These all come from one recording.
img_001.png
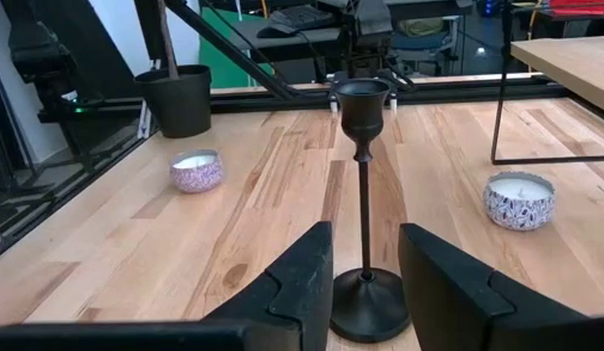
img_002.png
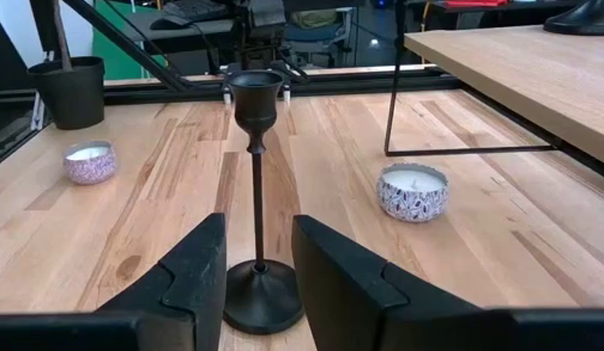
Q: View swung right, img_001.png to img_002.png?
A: yes
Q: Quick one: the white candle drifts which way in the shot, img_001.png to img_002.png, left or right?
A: left
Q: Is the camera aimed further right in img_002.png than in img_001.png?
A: yes
